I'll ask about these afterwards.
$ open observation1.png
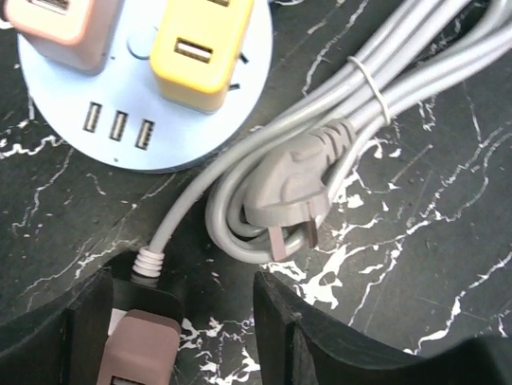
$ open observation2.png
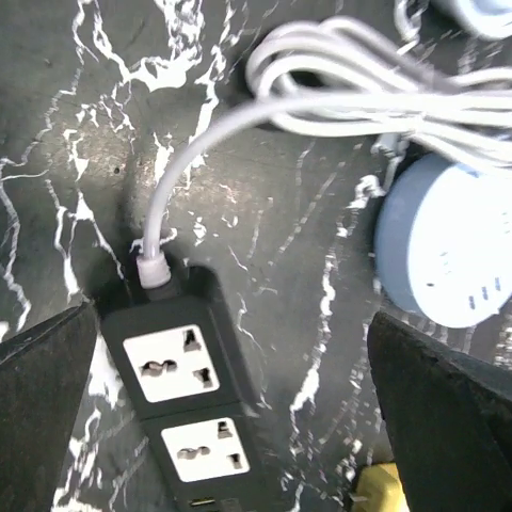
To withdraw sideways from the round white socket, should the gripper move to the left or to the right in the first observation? Right
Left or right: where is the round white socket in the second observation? Right
